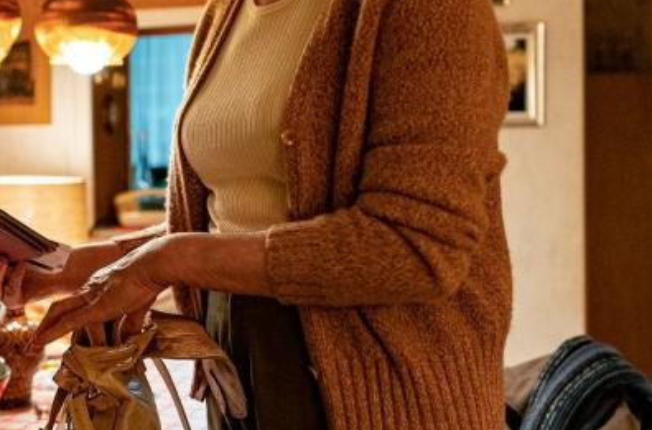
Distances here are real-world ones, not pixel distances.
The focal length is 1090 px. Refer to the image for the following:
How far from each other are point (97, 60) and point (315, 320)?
958mm

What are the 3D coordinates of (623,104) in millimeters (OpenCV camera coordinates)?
(933, -358, 3687)

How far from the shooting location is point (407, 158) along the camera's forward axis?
38.1 inches

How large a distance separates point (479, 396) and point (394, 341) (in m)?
0.10

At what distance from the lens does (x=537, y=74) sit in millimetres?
2840

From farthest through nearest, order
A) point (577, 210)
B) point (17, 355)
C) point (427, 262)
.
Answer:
point (577, 210) → point (17, 355) → point (427, 262)

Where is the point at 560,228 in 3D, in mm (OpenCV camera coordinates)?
(575, 29, 2883)

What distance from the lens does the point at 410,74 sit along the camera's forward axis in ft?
3.20

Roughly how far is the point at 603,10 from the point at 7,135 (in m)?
1.96

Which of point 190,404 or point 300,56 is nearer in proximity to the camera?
point 300,56

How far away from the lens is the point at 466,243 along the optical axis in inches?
39.0

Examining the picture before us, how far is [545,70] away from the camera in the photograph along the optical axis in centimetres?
284

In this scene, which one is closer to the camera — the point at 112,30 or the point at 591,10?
the point at 112,30

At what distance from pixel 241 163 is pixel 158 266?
0.49 ft

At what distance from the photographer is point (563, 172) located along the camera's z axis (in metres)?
2.87

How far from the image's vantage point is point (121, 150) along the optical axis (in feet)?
10.9

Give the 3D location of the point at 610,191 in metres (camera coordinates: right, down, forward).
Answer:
(0.90, -0.08, 3.74)

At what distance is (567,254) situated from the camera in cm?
288

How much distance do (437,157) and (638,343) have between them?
2.98 m

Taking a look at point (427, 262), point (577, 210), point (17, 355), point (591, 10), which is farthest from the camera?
point (591, 10)

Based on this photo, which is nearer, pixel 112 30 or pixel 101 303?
pixel 101 303

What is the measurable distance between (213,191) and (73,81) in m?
2.04

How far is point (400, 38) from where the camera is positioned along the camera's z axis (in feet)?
3.22
